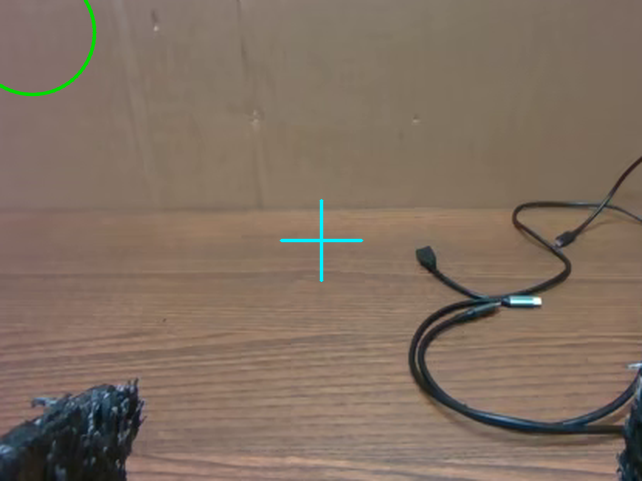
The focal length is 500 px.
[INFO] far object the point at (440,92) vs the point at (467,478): the point at (440,92)
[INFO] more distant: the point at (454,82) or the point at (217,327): the point at (454,82)
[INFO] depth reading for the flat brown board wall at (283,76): 22.8in
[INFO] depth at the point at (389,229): 22.5in
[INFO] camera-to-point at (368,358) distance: 14.9in
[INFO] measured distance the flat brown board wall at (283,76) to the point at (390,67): 4.8in
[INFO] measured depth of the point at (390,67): 21.8in
